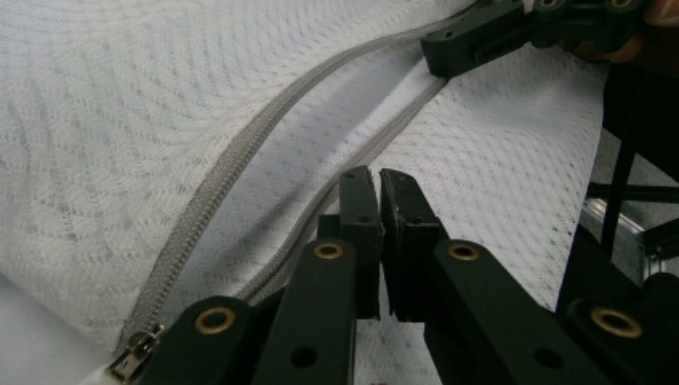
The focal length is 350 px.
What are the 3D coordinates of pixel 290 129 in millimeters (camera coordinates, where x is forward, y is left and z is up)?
(112, 16, 20)

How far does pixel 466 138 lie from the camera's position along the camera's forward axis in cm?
13.5

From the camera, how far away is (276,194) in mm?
106

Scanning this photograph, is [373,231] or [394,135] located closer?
[373,231]

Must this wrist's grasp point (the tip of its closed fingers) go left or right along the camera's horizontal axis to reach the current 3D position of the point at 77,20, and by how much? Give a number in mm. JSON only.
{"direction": "left", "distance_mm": 105}

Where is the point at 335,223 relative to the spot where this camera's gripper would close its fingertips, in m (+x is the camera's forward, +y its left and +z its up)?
(-0.029, 0.011, 0.000)

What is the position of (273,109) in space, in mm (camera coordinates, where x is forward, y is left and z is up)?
(108, 21, 26)

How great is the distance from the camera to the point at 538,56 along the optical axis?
19.0 cm

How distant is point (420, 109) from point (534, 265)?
73 mm

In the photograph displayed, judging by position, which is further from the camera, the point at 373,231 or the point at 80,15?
the point at 80,15

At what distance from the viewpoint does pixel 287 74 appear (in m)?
0.13

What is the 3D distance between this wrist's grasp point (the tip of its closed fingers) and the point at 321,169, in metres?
0.02

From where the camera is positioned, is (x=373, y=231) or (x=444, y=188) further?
(x=444, y=188)

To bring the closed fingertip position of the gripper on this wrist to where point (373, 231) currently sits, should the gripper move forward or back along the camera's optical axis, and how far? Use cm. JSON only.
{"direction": "back", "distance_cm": 3.9}

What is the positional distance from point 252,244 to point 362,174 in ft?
0.12

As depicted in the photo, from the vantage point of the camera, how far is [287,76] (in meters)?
0.13

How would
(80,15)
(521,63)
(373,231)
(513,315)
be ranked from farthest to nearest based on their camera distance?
(521,63) > (80,15) > (373,231) > (513,315)

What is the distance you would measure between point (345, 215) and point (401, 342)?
0.04 metres

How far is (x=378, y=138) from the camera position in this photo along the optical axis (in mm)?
128

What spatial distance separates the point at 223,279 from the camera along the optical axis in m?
0.10

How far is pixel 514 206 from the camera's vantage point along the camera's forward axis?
0.394ft

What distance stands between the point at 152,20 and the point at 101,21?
0.057 ft

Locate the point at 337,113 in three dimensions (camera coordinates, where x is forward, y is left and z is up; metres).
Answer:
(0.124, 0.001, 0.028)

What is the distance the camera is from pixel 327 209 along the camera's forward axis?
4.31 inches

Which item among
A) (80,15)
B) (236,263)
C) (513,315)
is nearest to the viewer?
(513,315)

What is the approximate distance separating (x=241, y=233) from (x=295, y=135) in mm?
35

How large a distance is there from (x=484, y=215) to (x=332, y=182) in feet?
0.17
